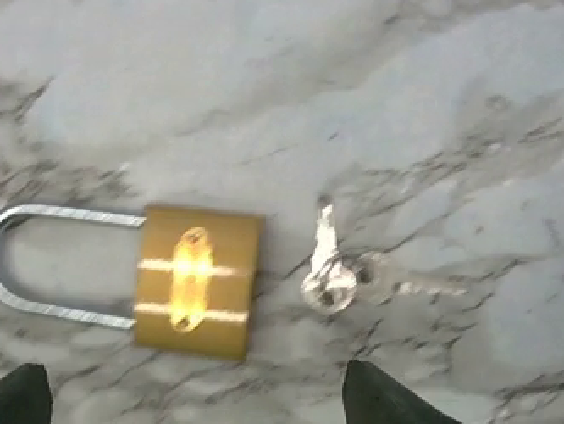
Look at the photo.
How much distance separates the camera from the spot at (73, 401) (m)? 0.268 m.
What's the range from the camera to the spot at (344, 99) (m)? 0.261 m.
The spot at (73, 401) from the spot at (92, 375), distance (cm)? 1.4 cm.
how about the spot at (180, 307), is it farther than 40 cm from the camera No.
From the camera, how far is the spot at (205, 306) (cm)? 24.9 cm.
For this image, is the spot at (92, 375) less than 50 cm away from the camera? Yes.
